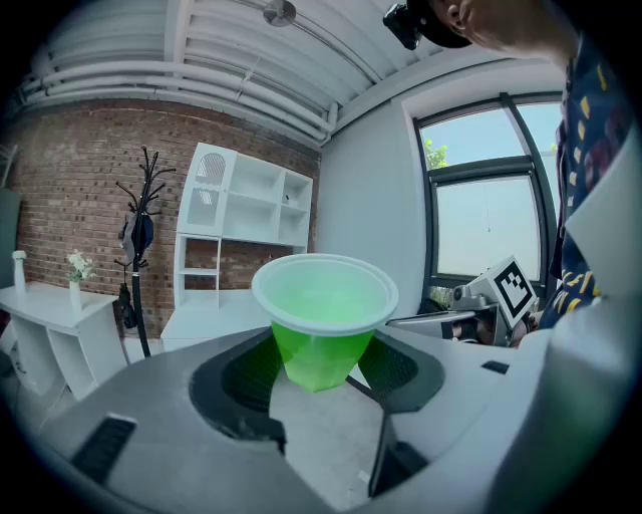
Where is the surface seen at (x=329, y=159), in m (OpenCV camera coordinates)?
(0.111, -1.184, 1.703)

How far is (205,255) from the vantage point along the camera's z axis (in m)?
1.10

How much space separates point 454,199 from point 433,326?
1327 mm

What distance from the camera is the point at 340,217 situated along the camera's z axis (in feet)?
4.94

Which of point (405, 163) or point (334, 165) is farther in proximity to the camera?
point (334, 165)

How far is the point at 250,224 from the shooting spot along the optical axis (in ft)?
4.16

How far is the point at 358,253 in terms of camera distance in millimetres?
1313

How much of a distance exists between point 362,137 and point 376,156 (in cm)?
36.2

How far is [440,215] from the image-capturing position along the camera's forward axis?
3.317ft

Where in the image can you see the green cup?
(322, 322)

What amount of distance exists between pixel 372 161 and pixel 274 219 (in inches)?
41.51

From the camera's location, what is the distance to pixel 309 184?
1.39 meters

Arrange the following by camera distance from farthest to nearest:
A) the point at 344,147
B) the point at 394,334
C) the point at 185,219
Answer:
the point at 344,147 → the point at 185,219 → the point at 394,334

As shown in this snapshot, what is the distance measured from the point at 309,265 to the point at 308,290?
0.054 ft

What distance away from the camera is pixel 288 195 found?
1455 mm

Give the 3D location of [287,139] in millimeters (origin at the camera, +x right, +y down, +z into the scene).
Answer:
(-396, -1375, 1531)

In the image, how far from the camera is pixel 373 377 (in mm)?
70

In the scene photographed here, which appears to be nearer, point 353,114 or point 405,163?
point 405,163
